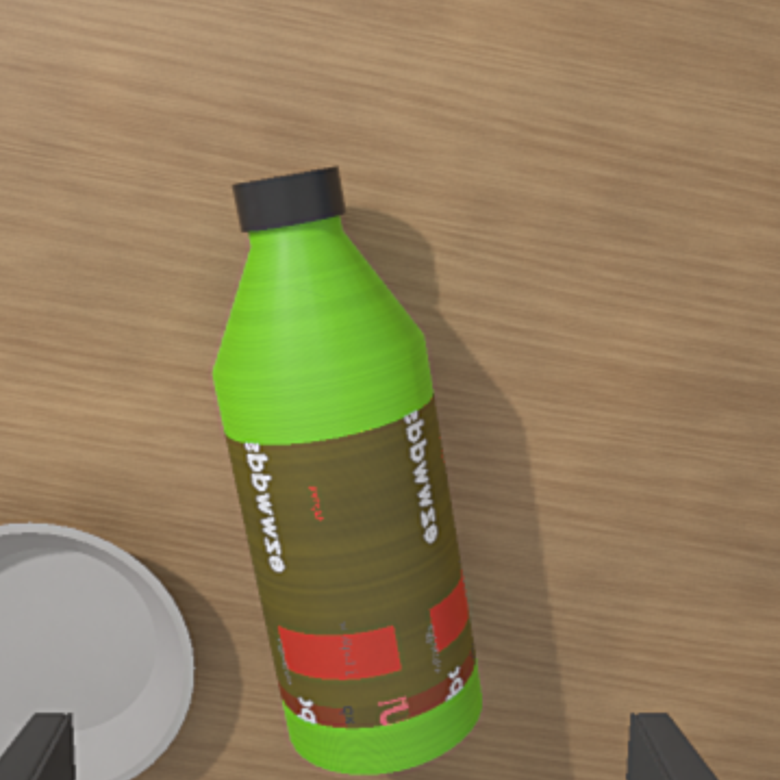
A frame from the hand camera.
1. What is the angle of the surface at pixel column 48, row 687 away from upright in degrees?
90
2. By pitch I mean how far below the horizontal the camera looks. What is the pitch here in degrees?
76
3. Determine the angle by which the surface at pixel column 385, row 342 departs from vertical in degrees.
39
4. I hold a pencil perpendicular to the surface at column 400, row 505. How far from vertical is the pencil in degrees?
32
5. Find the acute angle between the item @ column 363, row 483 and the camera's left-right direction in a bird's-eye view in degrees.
81
